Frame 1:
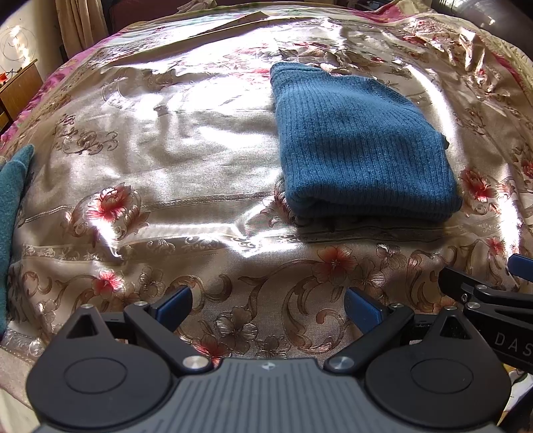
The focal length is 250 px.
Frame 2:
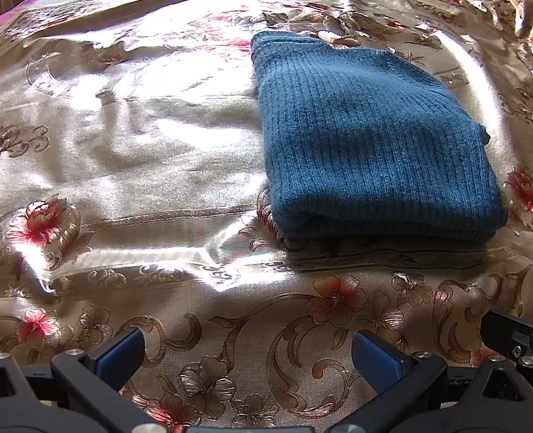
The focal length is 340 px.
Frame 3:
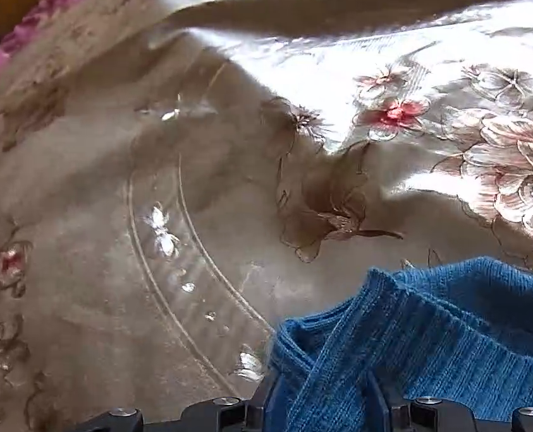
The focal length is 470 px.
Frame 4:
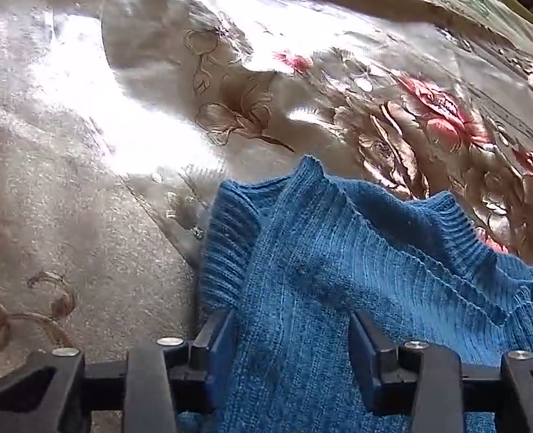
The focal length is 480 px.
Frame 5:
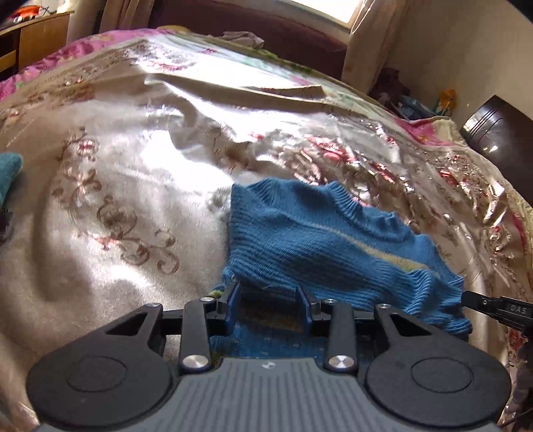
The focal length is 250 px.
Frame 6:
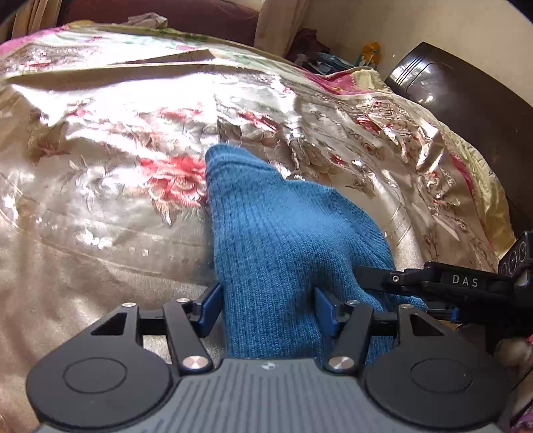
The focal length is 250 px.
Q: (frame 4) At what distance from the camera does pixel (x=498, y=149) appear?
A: roughly 389 millimetres
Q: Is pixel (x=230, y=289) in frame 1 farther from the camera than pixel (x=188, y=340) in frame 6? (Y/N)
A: Y
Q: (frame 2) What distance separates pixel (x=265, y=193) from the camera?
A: roughly 232 millimetres
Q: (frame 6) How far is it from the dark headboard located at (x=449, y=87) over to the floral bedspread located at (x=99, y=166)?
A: roughly 1548 millimetres
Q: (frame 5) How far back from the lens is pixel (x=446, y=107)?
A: roughly 1302 millimetres
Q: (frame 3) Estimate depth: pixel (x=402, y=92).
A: roughly 265 millimetres
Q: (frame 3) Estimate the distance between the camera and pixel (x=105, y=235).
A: roughly 252 millimetres
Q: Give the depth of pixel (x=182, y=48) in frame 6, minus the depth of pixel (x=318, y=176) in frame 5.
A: 264 millimetres
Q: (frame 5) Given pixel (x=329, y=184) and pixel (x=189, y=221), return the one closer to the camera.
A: pixel (x=189, y=221)
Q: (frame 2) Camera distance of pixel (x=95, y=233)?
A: roughly 214 millimetres
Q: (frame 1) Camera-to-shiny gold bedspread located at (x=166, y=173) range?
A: roughly 237 millimetres
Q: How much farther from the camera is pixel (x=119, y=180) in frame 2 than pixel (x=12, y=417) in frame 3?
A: 50 millimetres
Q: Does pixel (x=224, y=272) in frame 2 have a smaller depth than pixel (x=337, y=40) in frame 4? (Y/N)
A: Y
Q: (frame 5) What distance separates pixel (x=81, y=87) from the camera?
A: roughly 284 millimetres
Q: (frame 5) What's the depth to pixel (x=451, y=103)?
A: roughly 1268 millimetres
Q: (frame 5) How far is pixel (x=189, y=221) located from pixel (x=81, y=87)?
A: roughly 354 millimetres
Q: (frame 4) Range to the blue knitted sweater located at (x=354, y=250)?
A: roughly 219 millimetres
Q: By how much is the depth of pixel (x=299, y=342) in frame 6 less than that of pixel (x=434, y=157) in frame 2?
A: 80 millimetres
